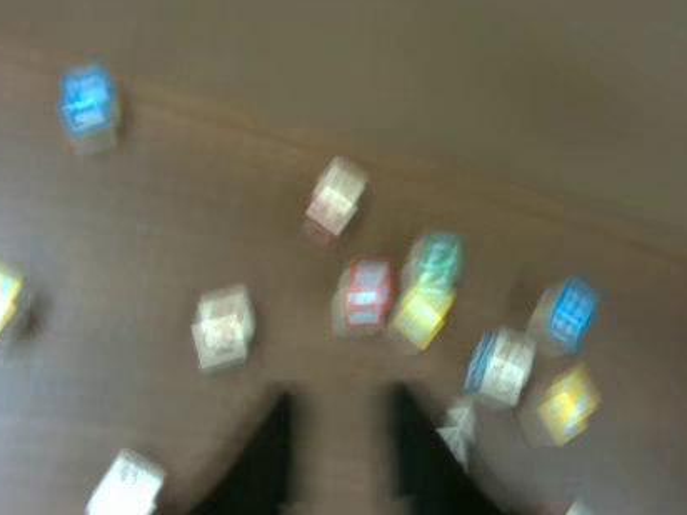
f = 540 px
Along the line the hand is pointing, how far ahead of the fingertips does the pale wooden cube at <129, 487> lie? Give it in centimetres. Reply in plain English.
In the gripper's forward direction, the gap from the tips to the pale wooden cube at <129, 487> measures 13.1 cm.

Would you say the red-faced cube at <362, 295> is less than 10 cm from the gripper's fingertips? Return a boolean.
False

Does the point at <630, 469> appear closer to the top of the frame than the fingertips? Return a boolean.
False.

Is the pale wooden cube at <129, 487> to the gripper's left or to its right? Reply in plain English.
The pale wooden cube at <129, 487> is positioned to the gripper's left.

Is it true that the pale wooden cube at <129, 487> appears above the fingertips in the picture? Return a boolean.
False.

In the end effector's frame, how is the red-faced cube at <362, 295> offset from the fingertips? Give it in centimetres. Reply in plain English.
Measured from the fingertips in the tool frame, the red-faced cube at <362, 295> lies 0.9 cm right, 14.8 cm down and 25.0 cm forward.

